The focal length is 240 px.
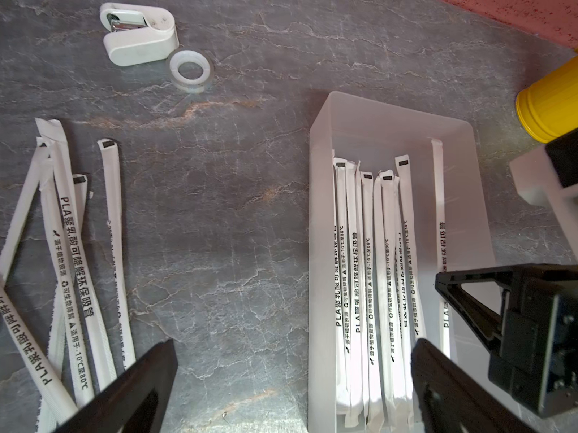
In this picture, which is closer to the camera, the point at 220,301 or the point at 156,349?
the point at 156,349

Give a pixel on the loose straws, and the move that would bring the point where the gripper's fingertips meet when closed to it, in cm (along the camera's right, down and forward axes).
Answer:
(71, 244), offset (-17.0, -3.0, 9.4)

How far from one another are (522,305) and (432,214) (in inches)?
6.91

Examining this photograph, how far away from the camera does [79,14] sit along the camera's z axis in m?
0.244

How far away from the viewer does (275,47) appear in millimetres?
295

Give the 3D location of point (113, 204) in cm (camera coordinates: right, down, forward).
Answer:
(-15.2, -1.0, 21.1)

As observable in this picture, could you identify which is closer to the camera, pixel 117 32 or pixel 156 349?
pixel 156 349

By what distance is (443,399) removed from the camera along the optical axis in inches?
2.97

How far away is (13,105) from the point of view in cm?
21.2

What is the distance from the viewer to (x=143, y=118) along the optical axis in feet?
0.779

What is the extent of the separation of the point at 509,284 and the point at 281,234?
0.178 metres

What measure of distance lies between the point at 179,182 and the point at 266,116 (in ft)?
0.375

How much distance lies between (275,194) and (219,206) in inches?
2.26

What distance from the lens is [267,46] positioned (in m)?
0.293

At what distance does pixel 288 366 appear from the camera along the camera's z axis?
220 millimetres

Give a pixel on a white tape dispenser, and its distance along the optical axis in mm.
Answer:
(139,33), 228 mm

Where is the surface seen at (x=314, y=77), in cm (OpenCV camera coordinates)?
(3.1, -16.1, 30.0)

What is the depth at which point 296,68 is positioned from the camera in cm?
29.6

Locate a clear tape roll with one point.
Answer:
[190, 71]

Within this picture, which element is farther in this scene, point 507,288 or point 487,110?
point 487,110
